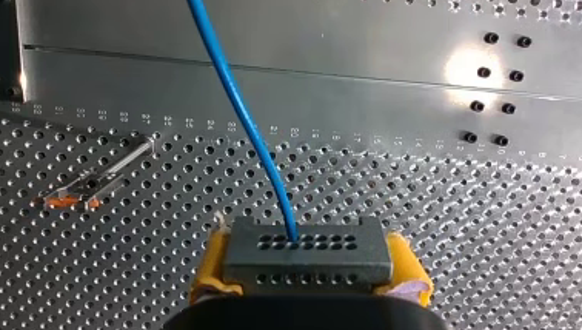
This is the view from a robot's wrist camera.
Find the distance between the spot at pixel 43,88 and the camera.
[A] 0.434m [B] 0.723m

A

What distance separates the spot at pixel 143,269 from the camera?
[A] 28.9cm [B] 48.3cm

B

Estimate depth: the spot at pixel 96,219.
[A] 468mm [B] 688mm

A

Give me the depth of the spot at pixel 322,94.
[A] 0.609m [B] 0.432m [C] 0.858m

B

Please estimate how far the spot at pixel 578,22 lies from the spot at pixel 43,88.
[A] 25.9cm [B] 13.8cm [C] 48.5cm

C

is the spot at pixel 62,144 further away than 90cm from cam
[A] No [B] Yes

A

